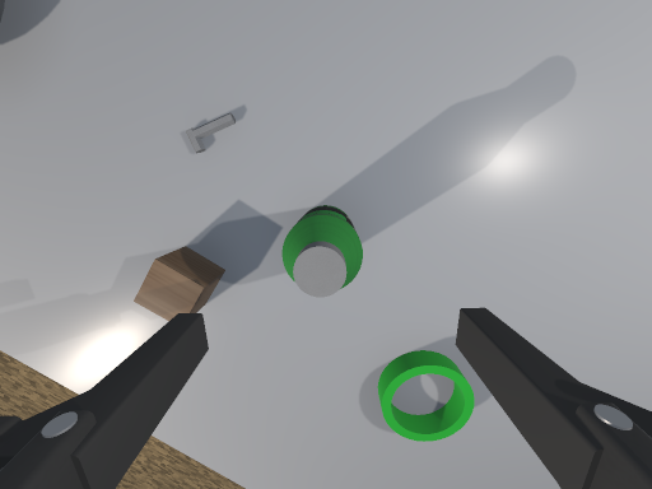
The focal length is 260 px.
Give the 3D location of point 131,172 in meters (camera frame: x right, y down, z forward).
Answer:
(-0.186, -0.069, 0.248)

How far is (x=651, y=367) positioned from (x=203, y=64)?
21.49 inches

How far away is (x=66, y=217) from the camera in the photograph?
0.854ft

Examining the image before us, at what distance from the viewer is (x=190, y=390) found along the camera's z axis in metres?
0.304

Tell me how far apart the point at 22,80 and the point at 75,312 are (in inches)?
8.95

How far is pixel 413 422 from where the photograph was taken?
293 millimetres

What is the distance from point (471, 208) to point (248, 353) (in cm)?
27.8

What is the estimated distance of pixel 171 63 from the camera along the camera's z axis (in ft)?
0.741

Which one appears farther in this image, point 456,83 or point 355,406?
point 355,406

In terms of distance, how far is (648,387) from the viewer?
287 millimetres

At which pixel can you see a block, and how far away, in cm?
[178, 283], 22.3 cm

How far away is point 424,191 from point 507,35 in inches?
5.48

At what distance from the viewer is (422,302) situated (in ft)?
0.889

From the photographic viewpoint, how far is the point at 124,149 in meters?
0.244

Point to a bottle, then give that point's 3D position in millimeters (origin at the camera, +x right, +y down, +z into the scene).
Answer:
(322,259), at (-2, 8, 143)

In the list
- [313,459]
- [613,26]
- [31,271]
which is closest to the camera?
[613,26]

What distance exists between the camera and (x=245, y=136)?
0.238 m

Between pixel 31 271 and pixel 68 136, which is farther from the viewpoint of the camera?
pixel 31 271

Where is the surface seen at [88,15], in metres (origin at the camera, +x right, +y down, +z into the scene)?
(-0.201, -0.193, 0.219)

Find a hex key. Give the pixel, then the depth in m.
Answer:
(209,130), 0.230 m
